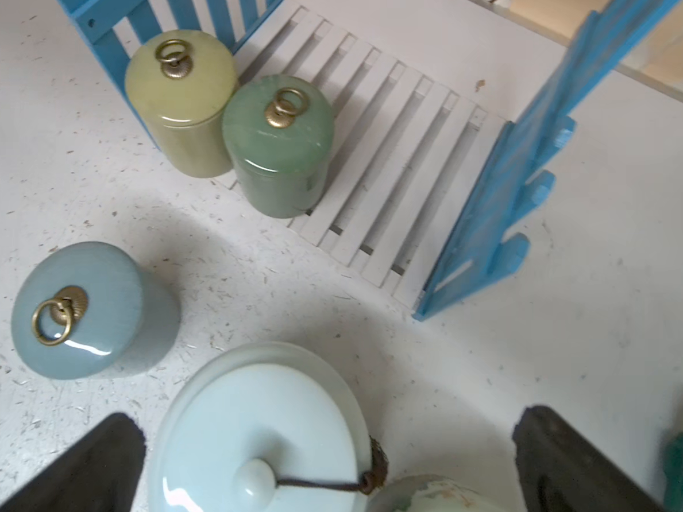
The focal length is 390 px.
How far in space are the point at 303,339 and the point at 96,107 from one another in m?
0.30

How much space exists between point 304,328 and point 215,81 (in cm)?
19.8

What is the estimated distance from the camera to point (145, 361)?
11.40 inches

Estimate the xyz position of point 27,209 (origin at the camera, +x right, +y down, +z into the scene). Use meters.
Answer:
(-0.287, -0.040, 0.337)

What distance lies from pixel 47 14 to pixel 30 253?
26.6 cm

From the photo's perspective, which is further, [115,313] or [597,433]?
[597,433]

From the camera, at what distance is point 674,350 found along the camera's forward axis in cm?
37.1

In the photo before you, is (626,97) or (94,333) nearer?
(94,333)

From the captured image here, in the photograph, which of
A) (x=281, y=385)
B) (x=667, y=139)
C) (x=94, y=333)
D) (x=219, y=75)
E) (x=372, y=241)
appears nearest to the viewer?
(x=281, y=385)

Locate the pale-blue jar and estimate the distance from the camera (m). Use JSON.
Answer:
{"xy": [257, 474], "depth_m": 0.197}

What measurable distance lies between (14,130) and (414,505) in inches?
18.02

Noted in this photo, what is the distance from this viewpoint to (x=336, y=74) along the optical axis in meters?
0.41

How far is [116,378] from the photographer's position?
0.31m

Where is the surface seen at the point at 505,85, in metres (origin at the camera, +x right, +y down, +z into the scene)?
(0.186, -0.183, 0.435)

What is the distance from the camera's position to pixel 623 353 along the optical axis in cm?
36.5

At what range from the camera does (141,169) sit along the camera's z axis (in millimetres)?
359

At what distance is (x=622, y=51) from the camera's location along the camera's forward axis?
0.19 m

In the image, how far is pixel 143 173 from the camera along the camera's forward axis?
0.36 metres
